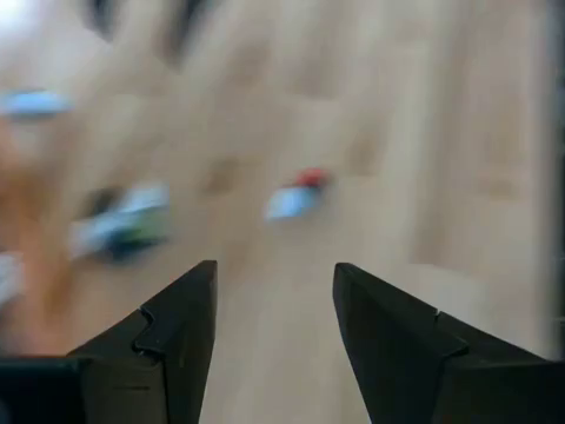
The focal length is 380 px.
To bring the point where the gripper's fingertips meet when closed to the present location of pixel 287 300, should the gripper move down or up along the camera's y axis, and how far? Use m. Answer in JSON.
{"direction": "down", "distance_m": 0.041}

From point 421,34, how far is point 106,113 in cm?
31.0

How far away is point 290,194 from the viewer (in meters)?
0.284

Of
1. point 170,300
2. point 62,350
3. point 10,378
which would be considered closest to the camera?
point 10,378

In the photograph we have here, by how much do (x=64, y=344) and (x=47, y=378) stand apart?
0.250m

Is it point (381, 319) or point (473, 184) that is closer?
point (381, 319)

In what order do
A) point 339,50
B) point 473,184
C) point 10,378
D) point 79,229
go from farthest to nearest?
1. point 339,50
2. point 473,184
3. point 79,229
4. point 10,378

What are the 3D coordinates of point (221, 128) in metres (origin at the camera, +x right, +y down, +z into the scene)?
(-0.052, -0.070, 0.319)

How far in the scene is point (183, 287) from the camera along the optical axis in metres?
0.083

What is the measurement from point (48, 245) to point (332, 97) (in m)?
0.262

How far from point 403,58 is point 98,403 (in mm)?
398

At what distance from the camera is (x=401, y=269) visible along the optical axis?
0.934 feet

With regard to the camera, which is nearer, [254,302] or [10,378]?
[10,378]

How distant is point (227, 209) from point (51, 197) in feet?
0.447

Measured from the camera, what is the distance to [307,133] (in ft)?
1.069

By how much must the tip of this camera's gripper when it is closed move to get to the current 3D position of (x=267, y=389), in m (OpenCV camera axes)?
(-0.009, 0.093, 0.131)

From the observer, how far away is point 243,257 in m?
0.275

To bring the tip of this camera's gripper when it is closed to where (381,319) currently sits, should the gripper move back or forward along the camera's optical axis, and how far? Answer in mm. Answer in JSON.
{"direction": "back", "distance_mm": 29}

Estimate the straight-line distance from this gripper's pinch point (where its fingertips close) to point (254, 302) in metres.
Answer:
0.160

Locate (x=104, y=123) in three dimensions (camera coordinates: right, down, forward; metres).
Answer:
(-0.151, -0.075, 0.309)

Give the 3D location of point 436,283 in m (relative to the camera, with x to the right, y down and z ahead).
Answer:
(0.109, 0.051, 0.283)

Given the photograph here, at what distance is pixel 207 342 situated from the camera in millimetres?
89

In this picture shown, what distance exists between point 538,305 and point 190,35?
14.32 inches

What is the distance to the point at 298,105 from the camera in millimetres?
337

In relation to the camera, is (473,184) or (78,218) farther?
(473,184)

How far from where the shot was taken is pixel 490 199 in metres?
0.317

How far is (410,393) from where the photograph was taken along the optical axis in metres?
0.071
